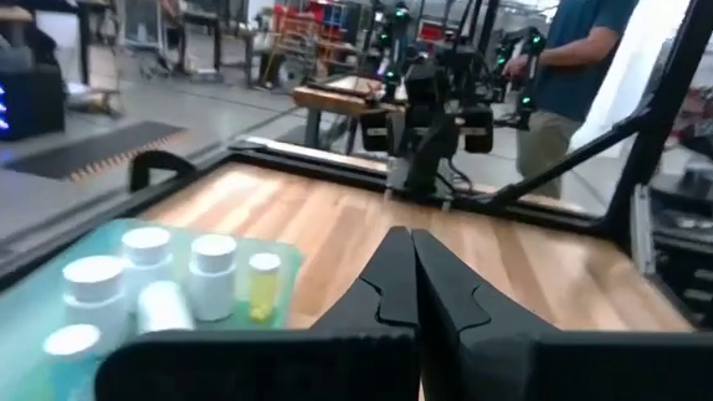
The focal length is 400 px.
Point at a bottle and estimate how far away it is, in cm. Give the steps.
Pixel: (213, 263)
Opposite edges: (210, 321), (212, 235)
Size in the image = √((212 - 210)² + (321 - 235)²) = 86 px
Physical size ≈ 7.9 cm
Depth = focal length · physical size / size in the image = 400 · 7.9 / 86 = 36.7 cm
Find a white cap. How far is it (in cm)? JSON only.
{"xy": [93, 272], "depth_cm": 30.1}
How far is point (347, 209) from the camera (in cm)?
66.7
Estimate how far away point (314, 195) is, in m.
0.700
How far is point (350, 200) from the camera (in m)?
0.709
